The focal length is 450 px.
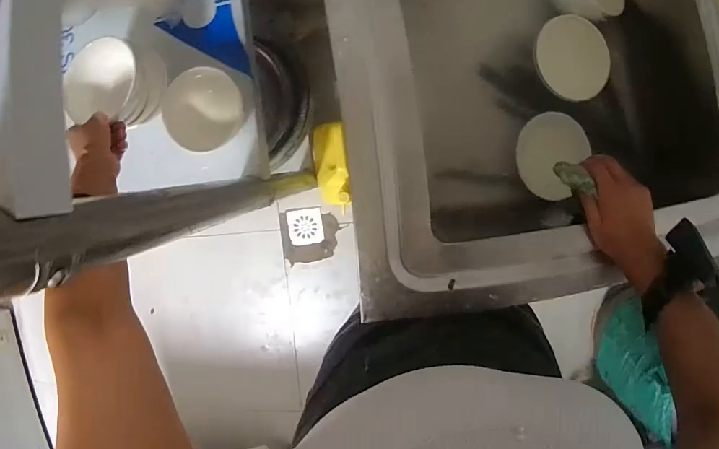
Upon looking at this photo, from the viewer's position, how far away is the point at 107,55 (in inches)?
18.37

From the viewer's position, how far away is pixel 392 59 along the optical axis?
42.1 centimetres

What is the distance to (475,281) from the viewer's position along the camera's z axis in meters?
0.443

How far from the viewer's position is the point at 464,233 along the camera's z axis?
49.0cm

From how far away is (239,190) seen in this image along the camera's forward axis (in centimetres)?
46.5

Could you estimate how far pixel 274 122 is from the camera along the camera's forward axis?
88.1 centimetres

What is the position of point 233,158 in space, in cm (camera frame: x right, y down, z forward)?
(-17.3, -9.0, 59.1)

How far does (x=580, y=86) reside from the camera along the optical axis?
57.3 centimetres

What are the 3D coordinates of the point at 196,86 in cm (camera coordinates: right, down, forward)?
(-21.6, -18.3, 54.4)

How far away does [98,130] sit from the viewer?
43.5 centimetres

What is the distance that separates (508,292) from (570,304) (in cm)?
117.5

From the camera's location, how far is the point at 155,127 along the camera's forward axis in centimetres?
53.7

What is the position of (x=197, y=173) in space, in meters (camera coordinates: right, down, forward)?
(-0.217, -0.067, 0.565)
